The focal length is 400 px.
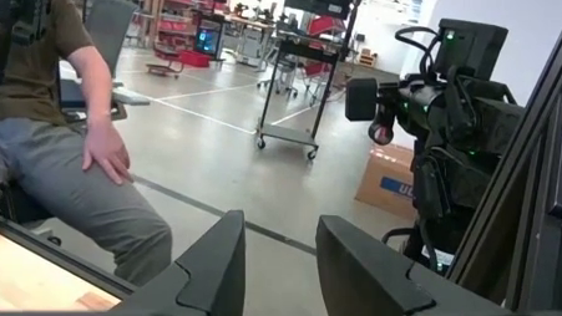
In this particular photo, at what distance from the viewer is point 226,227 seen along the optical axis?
0.311 ft

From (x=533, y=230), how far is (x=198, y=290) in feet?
0.484

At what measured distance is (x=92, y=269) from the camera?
36.3cm

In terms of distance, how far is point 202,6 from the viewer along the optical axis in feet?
14.401

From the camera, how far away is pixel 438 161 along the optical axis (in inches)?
17.96

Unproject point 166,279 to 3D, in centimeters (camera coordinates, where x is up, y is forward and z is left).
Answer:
(-2.1, 6.8, 2.0)

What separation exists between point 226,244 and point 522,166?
16.6cm

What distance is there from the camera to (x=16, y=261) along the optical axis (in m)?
0.333

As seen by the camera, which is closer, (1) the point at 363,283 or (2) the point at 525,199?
(1) the point at 363,283

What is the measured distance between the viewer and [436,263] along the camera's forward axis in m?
0.443

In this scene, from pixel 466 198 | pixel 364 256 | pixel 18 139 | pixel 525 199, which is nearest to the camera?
pixel 364 256

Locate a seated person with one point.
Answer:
[30, 92]

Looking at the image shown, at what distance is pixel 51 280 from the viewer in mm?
328

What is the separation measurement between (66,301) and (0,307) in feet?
0.154

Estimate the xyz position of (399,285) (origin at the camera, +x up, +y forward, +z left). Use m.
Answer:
(-0.021, 0.068, -0.019)

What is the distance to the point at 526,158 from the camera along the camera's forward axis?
0.195m

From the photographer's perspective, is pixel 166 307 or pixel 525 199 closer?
pixel 166 307

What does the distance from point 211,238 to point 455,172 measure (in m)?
0.406
